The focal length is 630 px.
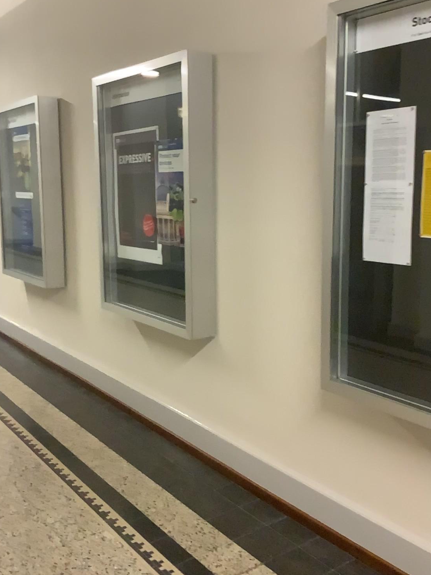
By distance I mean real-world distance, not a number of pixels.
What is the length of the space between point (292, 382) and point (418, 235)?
1.00 meters

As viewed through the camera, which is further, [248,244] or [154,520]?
[248,244]

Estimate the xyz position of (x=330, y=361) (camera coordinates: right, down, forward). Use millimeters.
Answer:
(486, 313, 2664)

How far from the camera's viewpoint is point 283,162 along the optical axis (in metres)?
2.81

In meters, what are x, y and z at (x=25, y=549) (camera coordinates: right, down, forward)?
(-0.81, 1.11, 2.69)

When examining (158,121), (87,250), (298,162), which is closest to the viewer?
(298,162)

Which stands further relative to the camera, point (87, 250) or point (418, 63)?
point (87, 250)

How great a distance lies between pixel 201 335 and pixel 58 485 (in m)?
1.07

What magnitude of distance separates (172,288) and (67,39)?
7.23 feet

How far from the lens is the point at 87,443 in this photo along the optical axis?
3.73m

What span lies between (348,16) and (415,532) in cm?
195

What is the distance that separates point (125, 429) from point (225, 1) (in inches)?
101

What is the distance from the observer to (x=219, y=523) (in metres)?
2.88

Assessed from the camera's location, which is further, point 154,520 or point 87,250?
point 87,250

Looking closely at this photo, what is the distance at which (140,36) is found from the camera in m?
3.71

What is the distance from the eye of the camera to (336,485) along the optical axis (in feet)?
8.99

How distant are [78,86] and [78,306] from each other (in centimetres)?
162

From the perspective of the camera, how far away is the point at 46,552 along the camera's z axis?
8.75ft

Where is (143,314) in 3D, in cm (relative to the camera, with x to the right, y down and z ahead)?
(-44, 17, 384)

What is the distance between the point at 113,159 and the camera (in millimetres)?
4026

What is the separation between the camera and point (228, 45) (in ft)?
9.97

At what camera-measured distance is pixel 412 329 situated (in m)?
2.27

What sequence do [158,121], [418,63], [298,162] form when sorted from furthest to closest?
[158,121]
[298,162]
[418,63]
